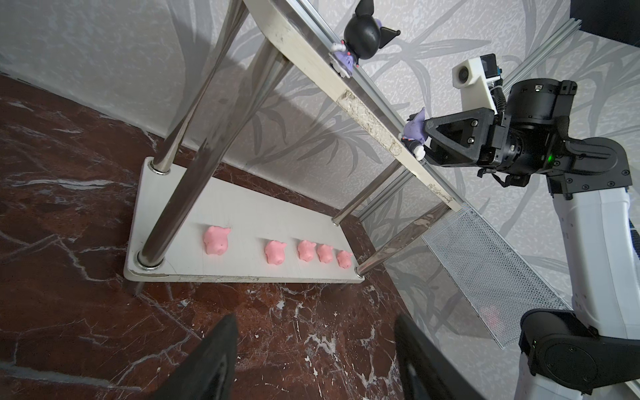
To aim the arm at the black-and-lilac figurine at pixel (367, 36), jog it 1.9 in right and 4.8 in up.
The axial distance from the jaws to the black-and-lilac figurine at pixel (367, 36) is 7.5 in.
